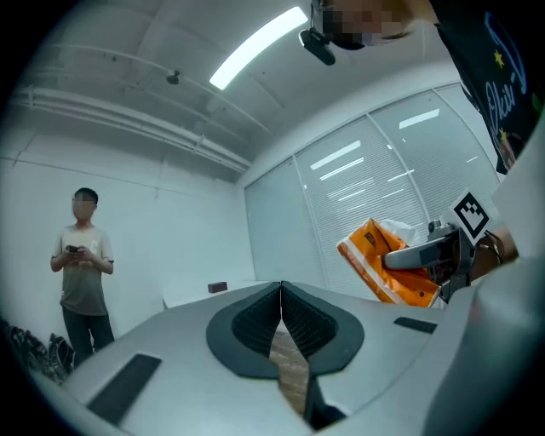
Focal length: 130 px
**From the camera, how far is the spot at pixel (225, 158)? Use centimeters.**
227.9 centimeters

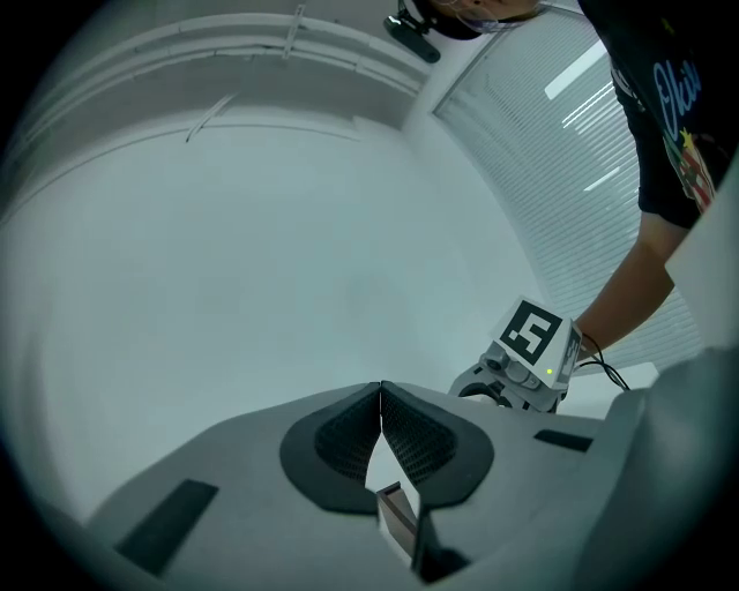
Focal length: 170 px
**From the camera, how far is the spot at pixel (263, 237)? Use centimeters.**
48.4 centimeters

